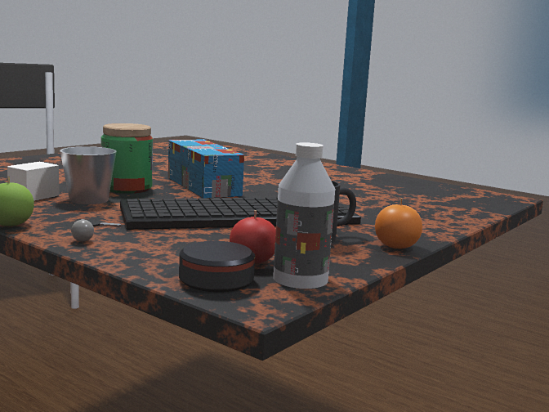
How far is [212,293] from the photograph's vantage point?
2.349 feet

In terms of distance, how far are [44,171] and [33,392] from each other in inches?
38.69

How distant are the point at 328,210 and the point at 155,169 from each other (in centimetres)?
73.0

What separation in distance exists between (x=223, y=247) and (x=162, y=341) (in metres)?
1.511

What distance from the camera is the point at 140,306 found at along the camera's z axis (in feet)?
2.394

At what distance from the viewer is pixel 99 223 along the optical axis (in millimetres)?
949

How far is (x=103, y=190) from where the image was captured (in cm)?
107.3

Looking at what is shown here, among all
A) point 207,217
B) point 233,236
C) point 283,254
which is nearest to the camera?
point 283,254

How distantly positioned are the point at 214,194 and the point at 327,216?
1.497 ft

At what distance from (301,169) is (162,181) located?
0.596 metres

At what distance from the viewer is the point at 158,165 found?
1.441 m

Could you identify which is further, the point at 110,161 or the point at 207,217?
the point at 110,161

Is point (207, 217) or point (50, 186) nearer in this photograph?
point (207, 217)

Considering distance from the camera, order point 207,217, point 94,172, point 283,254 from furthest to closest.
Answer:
point 94,172 → point 207,217 → point 283,254

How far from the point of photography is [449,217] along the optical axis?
1.122m

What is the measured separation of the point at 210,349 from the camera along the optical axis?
214.8 centimetres

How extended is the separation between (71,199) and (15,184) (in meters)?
0.162

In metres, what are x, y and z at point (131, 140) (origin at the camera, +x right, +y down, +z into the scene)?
(-0.245, -0.112, 1.135)

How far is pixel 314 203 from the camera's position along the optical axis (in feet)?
2.375

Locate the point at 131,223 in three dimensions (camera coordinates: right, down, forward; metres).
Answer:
(-0.201, 0.025, 0.935)

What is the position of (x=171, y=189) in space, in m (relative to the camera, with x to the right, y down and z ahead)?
(-0.189, -0.031, 1.214)

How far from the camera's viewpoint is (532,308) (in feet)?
8.771
